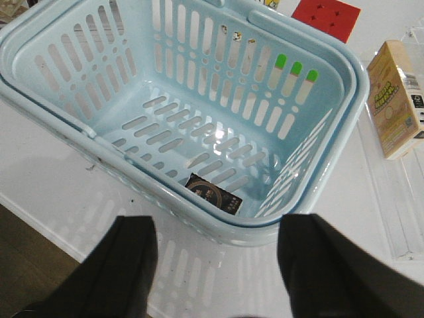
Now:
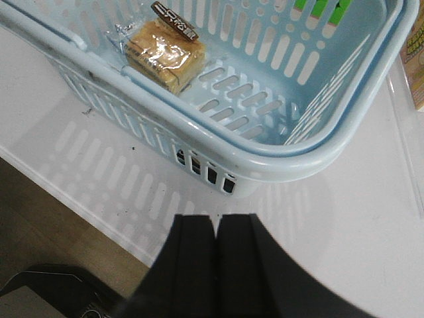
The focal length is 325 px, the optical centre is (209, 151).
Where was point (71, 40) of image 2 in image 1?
[83, 130]
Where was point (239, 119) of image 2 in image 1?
[227, 171]
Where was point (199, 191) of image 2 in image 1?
[192, 239]
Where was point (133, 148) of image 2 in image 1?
[132, 201]
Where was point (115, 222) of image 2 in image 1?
hidden
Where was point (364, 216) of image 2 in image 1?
hidden
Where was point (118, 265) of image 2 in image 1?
hidden
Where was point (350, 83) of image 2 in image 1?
[312, 159]
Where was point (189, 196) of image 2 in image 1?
[183, 244]
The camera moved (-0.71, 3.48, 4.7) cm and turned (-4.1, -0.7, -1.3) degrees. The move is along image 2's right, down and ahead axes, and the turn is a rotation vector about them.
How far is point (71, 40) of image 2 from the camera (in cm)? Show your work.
In image 1: (83, 130)
Lens distortion: small
Without the rotation = (83, 130) rotated by (4.1, 0.7, 1.3) degrees = (87, 104)
Shift in y = 104 - 40 = 64 px
Pixels from centre = 104 - 151 = -47 px
Depth = (focal length * move down - pixels from centre * move ahead) / shift = (325 * 3.48 - (-47) * 4.7) / 64 = (1131 - (-220.9)) / 64 = 1351.9 / 64 = 21.1 cm
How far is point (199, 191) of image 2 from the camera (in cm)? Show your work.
In image 1: (192, 239)
Lens distortion: small
Without the rotation = (192, 239) rotated by (4.1, 0.7, 1.3) degrees = (195, 214)
Shift in y = 214 - 191 = 23 px
Pixels from centre = 214 - 151 = 63 px
Depth = (focal length * move down - pixels from centre * move ahead) / shift = (325 * 3.48 - 63 * 4.7) / 23 = (1131 - 296.1) / 23 = 834.9 / 23 = 36.3 cm
